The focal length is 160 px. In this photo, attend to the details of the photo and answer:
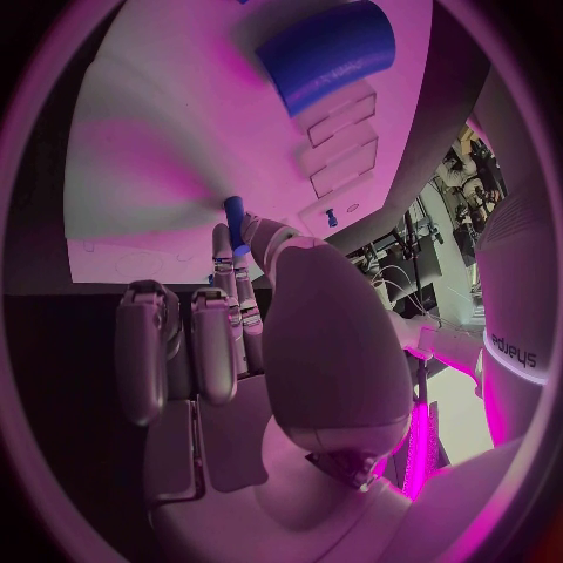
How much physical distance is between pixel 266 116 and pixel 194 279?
9.36 inches

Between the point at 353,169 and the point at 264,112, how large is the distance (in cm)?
9.4

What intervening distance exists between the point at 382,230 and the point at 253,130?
0.593 metres

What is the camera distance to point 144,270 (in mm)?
165

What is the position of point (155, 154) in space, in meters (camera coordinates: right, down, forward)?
(-0.075, -0.062, 0.068)

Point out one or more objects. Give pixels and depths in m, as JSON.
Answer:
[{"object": "small blue cylindrical peg", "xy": [235, 222], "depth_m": 0.124}]

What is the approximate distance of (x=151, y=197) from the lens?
0.092 metres

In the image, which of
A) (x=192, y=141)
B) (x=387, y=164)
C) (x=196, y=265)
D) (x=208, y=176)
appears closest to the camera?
(x=192, y=141)

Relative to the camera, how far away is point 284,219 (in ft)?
0.668

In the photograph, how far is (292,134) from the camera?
0.098 metres

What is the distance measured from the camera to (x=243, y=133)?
0.085m

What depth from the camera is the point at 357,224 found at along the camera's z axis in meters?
0.347

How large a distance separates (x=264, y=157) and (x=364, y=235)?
46.3 cm

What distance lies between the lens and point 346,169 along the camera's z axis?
124 millimetres

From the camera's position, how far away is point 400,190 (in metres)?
0.253

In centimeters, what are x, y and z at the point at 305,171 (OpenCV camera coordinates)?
(2.8, -8.5, 14.0)

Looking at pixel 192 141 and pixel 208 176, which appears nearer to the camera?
pixel 192 141

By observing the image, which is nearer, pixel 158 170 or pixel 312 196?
pixel 158 170
